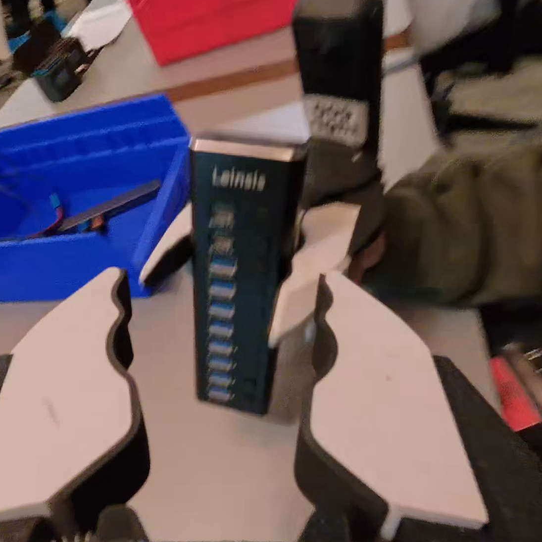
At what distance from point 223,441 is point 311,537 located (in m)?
0.252

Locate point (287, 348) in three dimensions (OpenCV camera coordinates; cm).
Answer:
(1.1, 6.6, 32.7)

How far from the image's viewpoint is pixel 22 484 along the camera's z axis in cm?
5.6

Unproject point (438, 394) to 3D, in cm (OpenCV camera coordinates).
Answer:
(3.3, 2.5, 8.3)

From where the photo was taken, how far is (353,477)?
6.4 centimetres

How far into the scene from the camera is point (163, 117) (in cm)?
45.7

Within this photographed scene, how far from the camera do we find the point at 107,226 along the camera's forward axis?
481 mm

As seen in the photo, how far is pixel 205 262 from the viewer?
199 millimetres

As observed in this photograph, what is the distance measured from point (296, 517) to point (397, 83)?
0.502m

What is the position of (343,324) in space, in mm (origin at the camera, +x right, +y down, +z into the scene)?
(17, 14, 101)

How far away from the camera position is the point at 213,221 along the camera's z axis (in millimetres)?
187

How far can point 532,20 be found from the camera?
38.71 inches

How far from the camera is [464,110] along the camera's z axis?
5.378ft

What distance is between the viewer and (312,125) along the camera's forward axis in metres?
0.270
